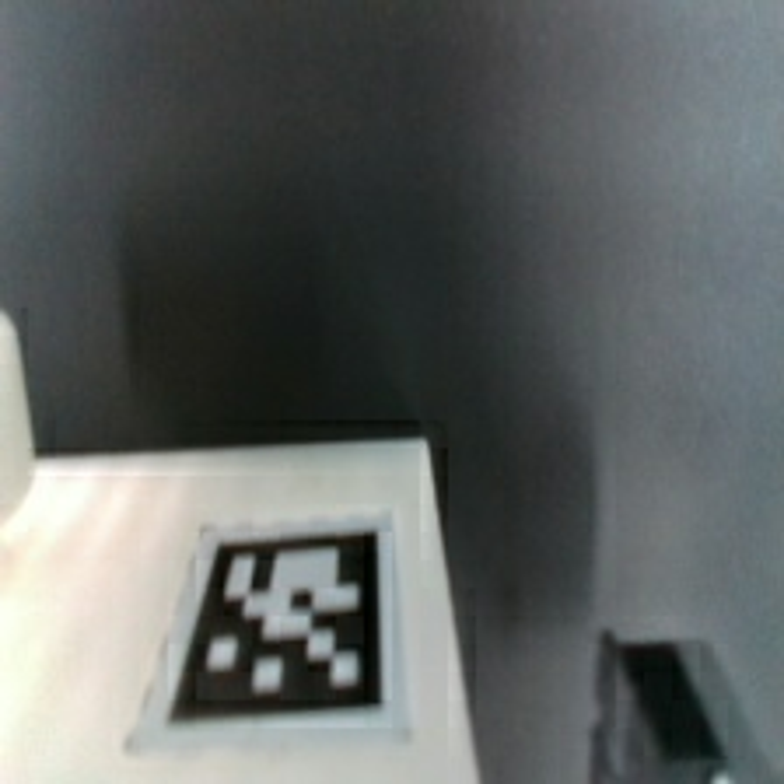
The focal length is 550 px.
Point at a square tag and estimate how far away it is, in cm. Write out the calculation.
Location: (288, 631)
Endpoints: (170, 637), (398, 625)
Size in the image = √((398 - 170)² + (637 - 625)²) = 228 px
True size ≈ 2.6 cm
Distance from the camera = focal length · true size / size in the image = 550 · 2.6 / 228 = 6.3 cm
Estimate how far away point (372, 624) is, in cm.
6.3
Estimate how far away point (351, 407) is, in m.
0.086
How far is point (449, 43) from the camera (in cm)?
7.7
